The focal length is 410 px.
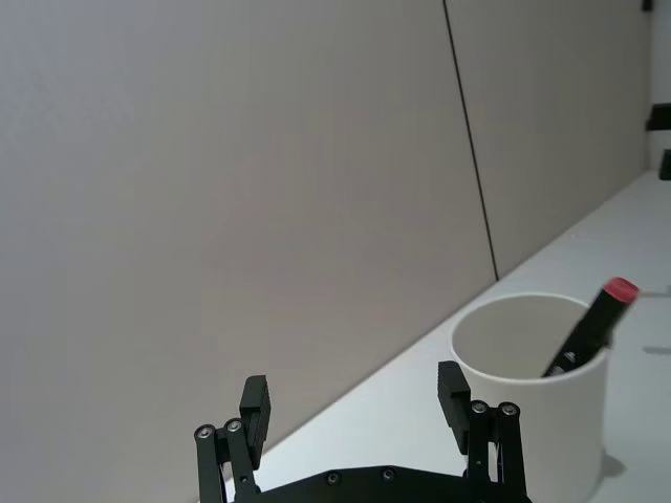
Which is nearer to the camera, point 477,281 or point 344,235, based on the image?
point 344,235

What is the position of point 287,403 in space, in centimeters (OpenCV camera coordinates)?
(-4.5, 14.4, 37.5)

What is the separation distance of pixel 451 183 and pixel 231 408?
313 mm

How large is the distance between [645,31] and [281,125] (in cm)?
64.3

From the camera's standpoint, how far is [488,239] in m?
0.493

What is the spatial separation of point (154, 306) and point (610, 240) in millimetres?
558

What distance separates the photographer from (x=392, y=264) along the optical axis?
16.53 inches

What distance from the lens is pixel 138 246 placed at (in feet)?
0.962

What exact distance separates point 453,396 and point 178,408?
24.8 cm

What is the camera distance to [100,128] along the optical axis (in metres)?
0.272

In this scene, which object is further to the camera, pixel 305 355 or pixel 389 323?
pixel 389 323

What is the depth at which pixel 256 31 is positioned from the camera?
319mm

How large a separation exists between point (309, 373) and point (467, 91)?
0.336 metres

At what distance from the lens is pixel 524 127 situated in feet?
1.654

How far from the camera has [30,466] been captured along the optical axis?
27.1 centimetres

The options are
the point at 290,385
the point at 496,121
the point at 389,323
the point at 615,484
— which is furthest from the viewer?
the point at 496,121

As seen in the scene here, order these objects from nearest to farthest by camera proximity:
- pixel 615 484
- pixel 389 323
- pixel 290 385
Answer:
1. pixel 615 484
2. pixel 290 385
3. pixel 389 323

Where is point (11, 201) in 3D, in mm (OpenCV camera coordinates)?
(-200, -27, 251)

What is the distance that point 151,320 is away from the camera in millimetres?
303

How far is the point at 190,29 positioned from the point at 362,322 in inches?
11.37

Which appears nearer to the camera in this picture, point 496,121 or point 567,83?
point 496,121

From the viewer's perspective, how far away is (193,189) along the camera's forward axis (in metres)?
0.309

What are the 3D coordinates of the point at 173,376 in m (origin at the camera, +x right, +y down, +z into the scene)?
(-0.126, 0.101, 0.316)
